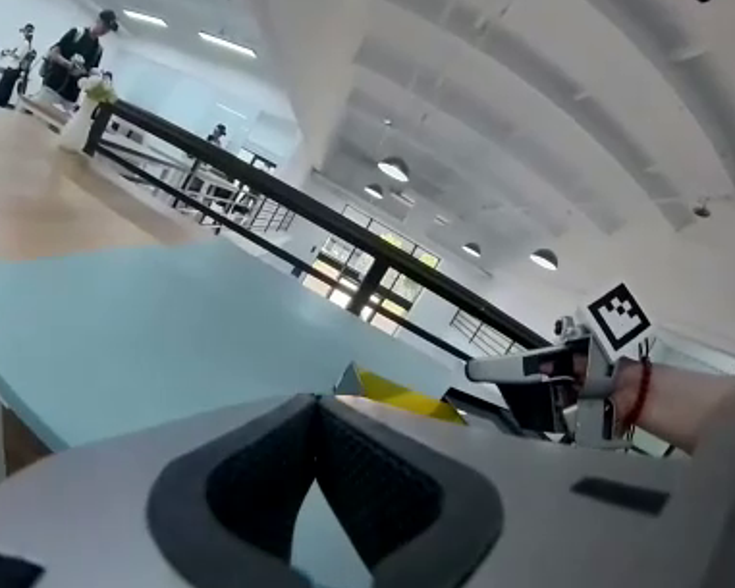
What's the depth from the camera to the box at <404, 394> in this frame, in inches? 18.7 inches
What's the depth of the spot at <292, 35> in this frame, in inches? 81.0 inches
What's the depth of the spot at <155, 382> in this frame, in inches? 9.1 inches
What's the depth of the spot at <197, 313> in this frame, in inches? 15.2 inches
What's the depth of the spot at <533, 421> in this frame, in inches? 11.8 inches
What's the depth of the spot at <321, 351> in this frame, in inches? 21.0 inches
